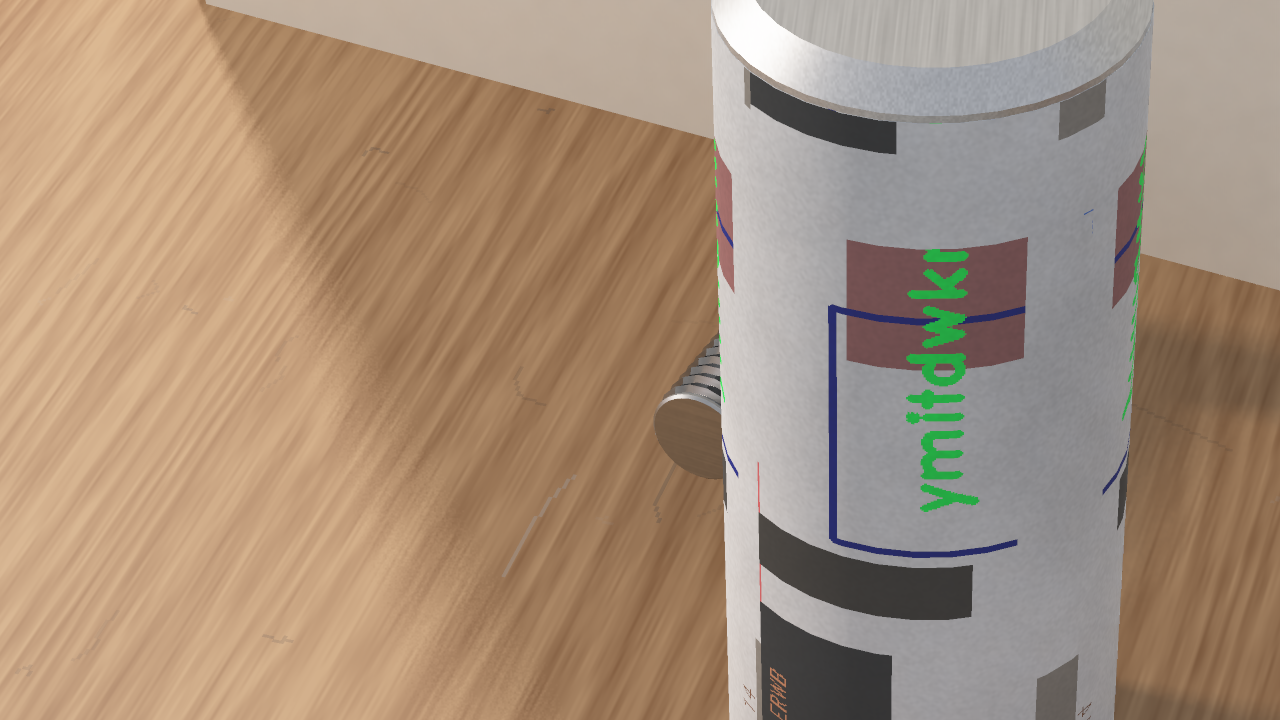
Query: How far does the surface at (1275, 65) lie from the point of view of this shot, in cm?
Result: 61
Query: How far is the surface at (347, 268) from the surface at (707, 377), in cm?
Result: 9
Query: What's the distance between the surface at (751, 404) and the surface at (1040, 686), in cm?
Result: 6
Query: what is distance of the surface at (1114, 220) to the camera
Give it in cm.
Result: 47
Query: Is the surface at (707, 377) more remote from the camera than the surface at (751, 404)? True or false?
Result: True
